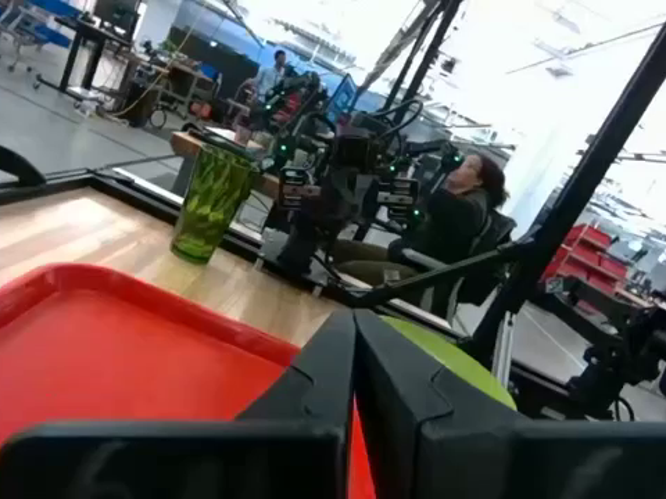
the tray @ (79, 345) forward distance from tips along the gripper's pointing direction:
232mm
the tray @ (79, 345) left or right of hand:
left
